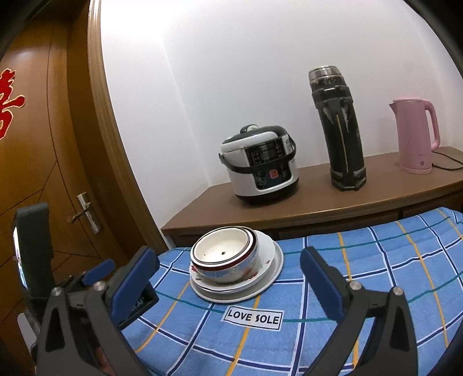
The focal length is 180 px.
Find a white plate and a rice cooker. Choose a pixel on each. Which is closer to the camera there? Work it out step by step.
White plate: at (275, 268), depth ≈ 30.6 cm
Rice cooker: at (257, 157), depth ≈ 44.0 cm
Compare the depths: 30.6 < 44.0
Answer: white plate
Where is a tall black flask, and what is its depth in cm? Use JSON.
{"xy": [332, 95], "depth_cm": 31.4}
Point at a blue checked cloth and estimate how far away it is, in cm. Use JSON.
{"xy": [181, 337], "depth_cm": 21.9}
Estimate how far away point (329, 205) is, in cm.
37.0
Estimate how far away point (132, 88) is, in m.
0.500
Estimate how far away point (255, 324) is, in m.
0.217
